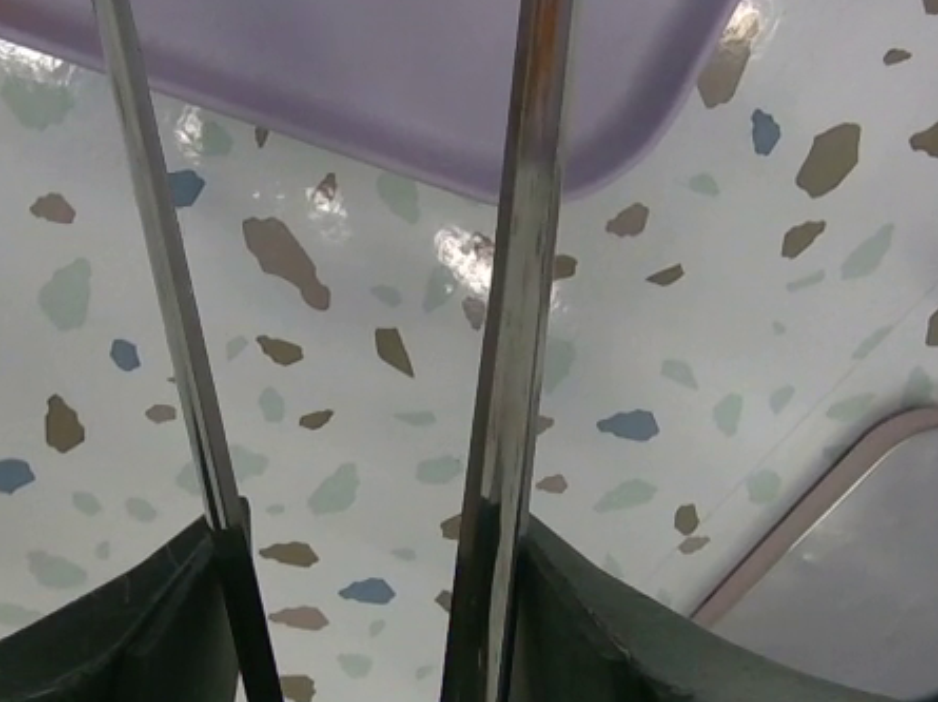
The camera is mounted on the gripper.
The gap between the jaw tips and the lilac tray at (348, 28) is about 4.3 in.
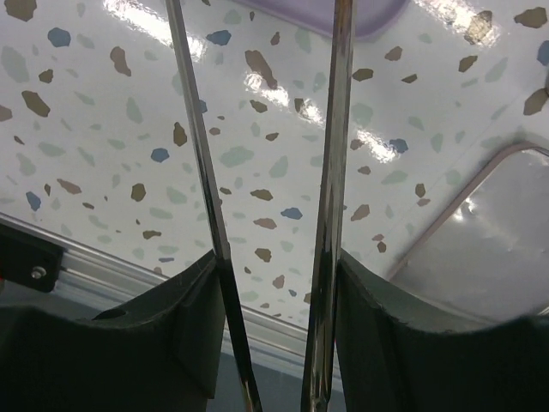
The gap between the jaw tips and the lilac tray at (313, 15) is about 6.0 in.
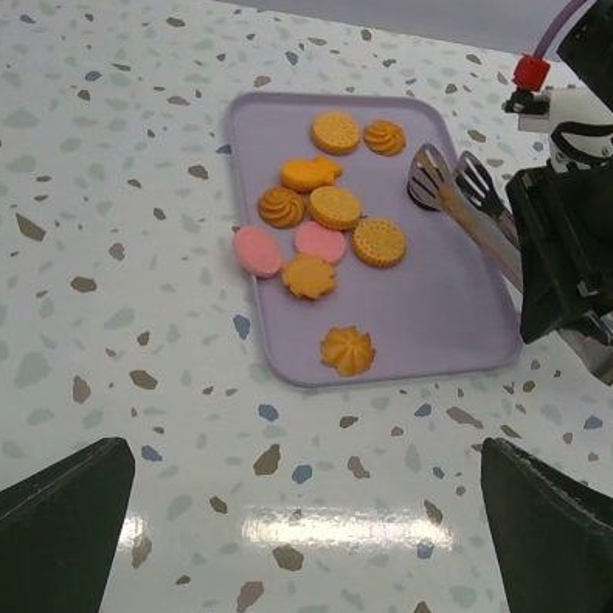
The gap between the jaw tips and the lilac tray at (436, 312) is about 15.0 in.
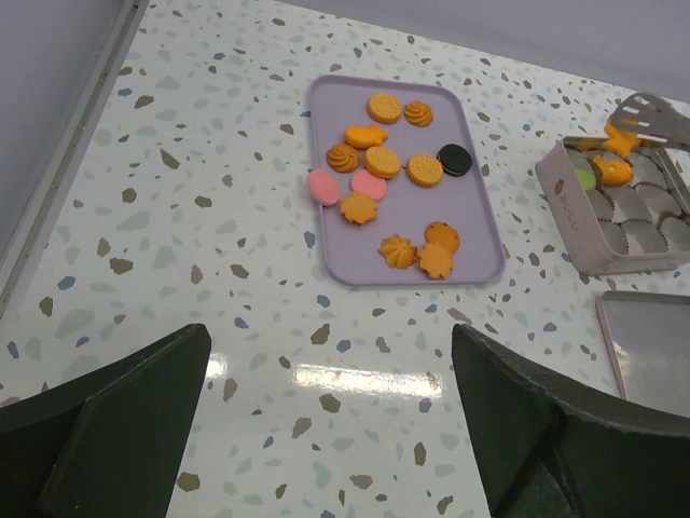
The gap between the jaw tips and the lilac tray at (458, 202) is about 16.8 in.
